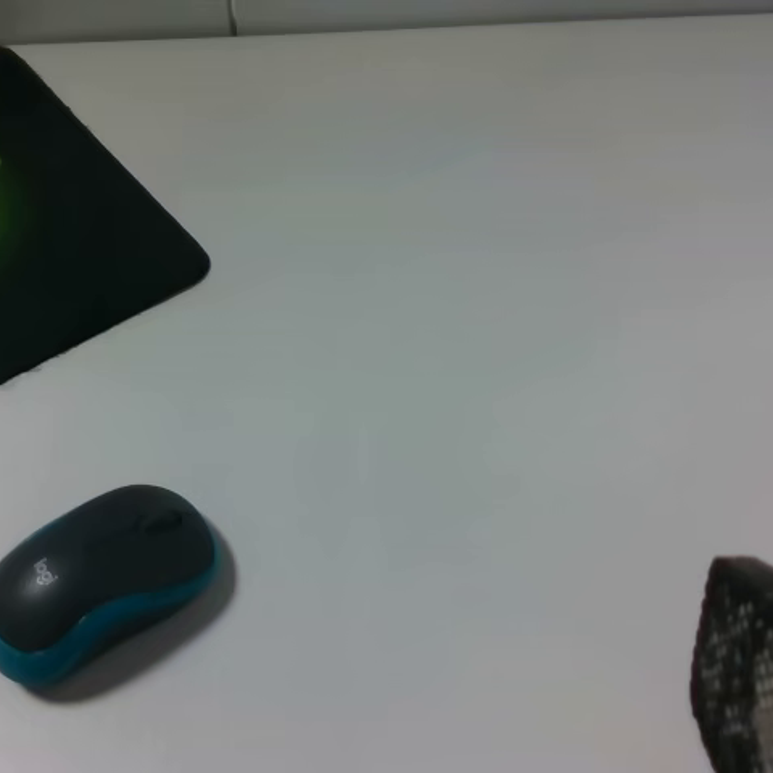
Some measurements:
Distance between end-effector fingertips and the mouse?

about 264 mm

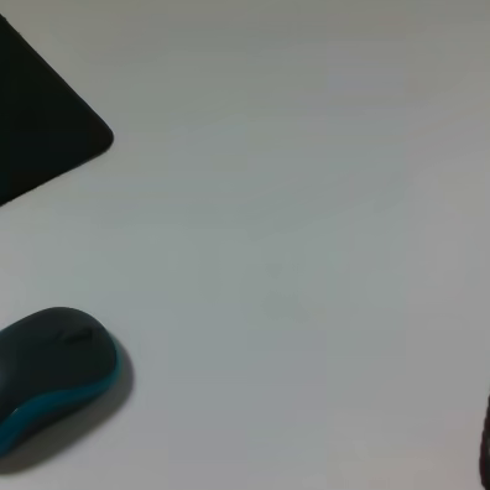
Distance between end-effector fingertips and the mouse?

about 264 mm

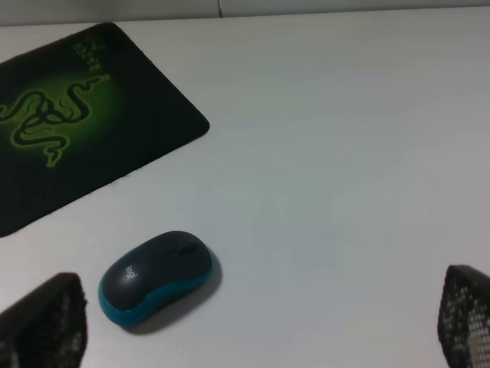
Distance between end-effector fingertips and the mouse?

about 264 mm

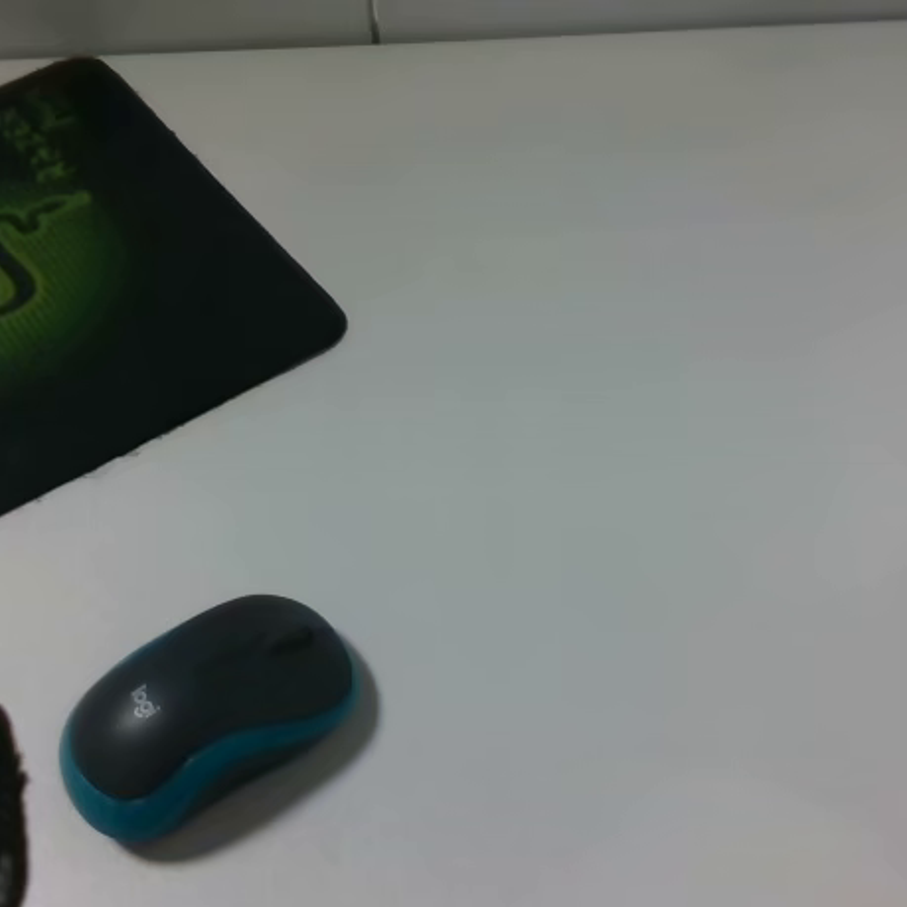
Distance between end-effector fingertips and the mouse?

about 262 mm

